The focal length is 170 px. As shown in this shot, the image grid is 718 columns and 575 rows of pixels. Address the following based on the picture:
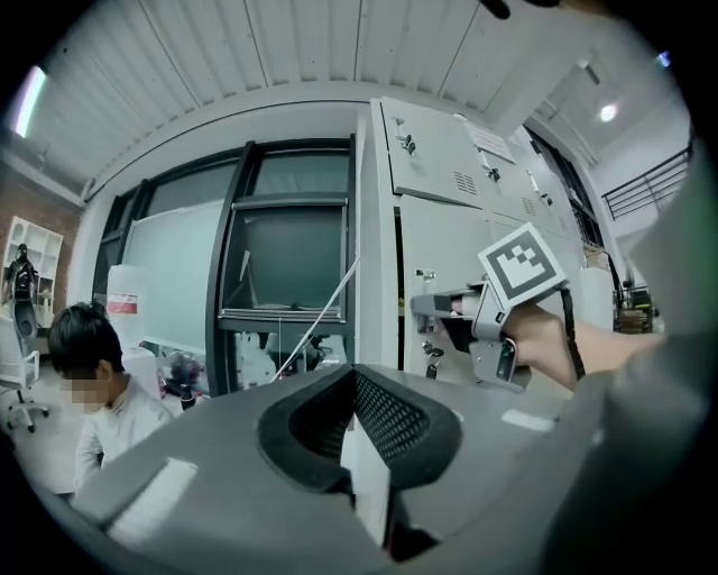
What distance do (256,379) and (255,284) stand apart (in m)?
0.764

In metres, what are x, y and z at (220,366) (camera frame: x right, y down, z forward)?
(-0.912, 0.540, 0.890)

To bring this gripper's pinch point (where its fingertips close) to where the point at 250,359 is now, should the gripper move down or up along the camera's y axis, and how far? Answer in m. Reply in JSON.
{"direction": "down", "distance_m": 0.527}

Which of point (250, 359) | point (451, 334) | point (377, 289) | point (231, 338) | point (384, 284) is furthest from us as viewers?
point (250, 359)

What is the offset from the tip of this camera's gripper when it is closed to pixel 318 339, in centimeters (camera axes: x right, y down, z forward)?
(-32.0, 37.9, 120.4)

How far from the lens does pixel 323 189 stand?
1243 mm

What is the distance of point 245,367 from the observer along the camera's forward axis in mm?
1122

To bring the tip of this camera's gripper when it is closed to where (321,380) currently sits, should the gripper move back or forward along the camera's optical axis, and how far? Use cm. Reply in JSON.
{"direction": "back", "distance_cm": 2.2}

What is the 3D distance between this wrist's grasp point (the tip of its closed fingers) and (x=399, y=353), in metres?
0.214

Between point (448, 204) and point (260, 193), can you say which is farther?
point (260, 193)

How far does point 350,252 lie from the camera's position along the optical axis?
104.2 cm

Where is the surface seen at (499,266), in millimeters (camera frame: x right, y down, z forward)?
(140, -19, 136)

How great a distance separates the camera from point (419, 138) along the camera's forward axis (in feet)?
1.180

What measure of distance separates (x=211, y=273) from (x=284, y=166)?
1081 millimetres

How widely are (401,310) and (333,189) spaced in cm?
127.9

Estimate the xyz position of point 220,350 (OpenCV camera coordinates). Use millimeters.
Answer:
(-910, 433, 912)

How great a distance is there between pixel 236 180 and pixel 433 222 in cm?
148.1

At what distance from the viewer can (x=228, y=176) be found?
116.1 cm

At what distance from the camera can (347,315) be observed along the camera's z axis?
0.957m

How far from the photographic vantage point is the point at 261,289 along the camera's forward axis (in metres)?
1.124

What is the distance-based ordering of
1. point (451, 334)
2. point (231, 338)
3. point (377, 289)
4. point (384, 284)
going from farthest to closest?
point (231, 338) > point (377, 289) > point (384, 284) > point (451, 334)

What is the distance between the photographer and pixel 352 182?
1.094 m

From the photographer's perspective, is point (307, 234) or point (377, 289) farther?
point (307, 234)

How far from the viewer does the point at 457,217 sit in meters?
0.316

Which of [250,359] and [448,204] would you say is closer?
[448,204]

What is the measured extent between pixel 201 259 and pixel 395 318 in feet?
4.835

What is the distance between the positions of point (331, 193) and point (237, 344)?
1.329m
